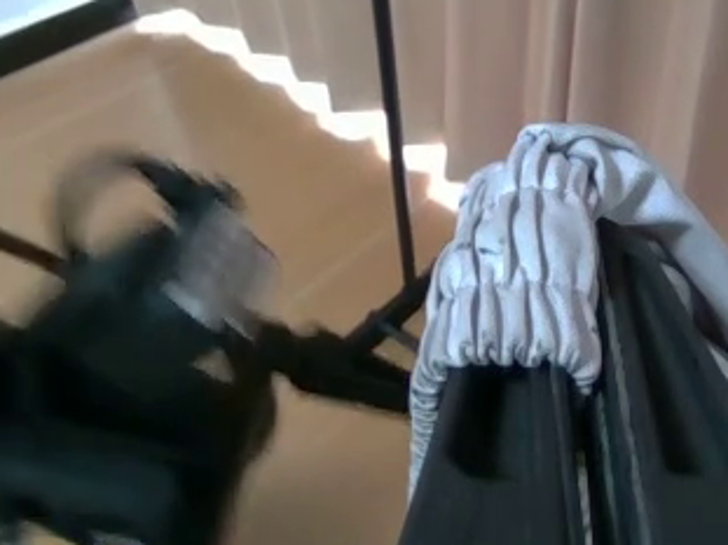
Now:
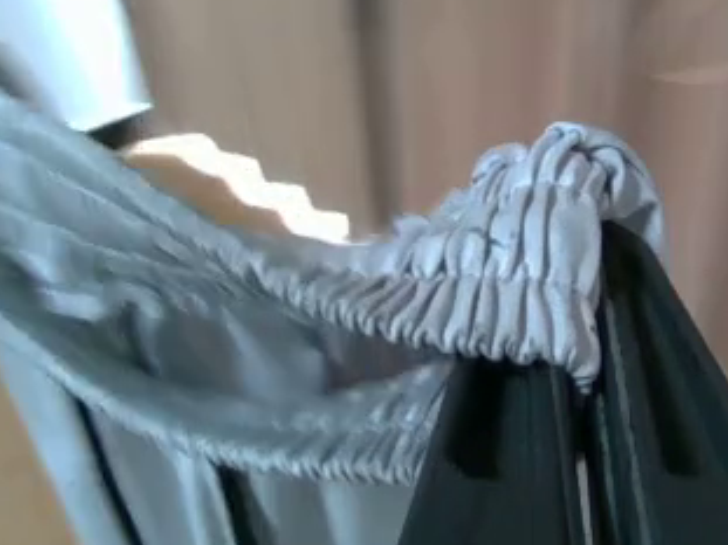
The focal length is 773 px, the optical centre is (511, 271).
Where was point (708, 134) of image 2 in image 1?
out of view
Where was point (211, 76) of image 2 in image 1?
out of view
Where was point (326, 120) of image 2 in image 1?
out of view
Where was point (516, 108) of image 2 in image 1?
out of view
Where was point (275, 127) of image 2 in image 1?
out of view
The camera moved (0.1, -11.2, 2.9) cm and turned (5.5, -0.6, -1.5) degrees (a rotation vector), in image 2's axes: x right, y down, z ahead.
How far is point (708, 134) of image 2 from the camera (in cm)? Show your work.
In image 1: out of view, so can't triangulate
Estimated depth ≈ 86.3 cm
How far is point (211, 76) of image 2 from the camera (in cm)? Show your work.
In image 1: out of view, so can't triangulate
Estimated depth ≈ 134.4 cm
